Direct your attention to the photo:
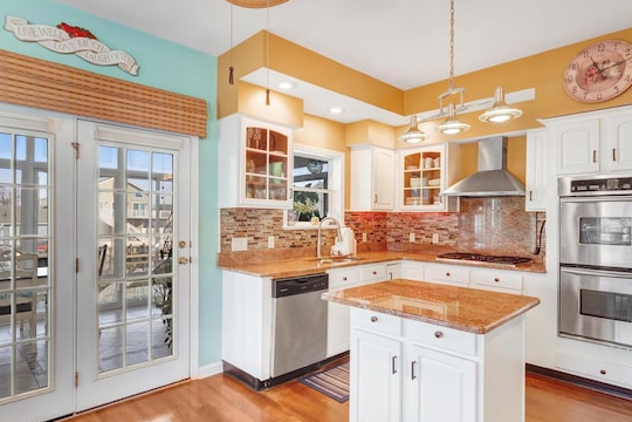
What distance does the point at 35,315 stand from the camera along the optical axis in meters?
2.40

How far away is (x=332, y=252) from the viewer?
4154mm

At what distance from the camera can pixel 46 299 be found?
2438mm

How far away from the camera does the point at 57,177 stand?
8.15 feet

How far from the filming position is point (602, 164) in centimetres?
304

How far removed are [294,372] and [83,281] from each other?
1.80 metres

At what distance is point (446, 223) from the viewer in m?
4.61

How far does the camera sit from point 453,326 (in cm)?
165

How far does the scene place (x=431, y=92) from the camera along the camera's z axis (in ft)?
13.5

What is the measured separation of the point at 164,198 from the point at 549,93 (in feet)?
11.2

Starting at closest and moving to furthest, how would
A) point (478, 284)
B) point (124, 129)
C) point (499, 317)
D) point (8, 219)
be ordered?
point (499, 317) < point (8, 219) < point (124, 129) < point (478, 284)

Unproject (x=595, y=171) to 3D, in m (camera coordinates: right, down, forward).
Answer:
(2.26, -0.31, 3.08)

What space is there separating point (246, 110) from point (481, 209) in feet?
9.44

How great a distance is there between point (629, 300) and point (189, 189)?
362 cm

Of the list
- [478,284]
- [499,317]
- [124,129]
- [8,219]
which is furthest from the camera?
[478,284]

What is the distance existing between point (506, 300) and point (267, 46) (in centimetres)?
246

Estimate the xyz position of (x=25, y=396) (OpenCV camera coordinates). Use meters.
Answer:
(-1.90, 1.21, 2.32)

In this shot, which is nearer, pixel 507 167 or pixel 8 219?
pixel 8 219

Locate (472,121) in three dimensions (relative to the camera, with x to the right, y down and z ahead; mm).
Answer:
(1721, -986, 4168)

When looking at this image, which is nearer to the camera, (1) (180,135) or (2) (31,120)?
(2) (31,120)

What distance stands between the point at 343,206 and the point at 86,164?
2.78 meters

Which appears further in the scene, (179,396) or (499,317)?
(179,396)

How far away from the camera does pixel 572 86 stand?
3.18 meters
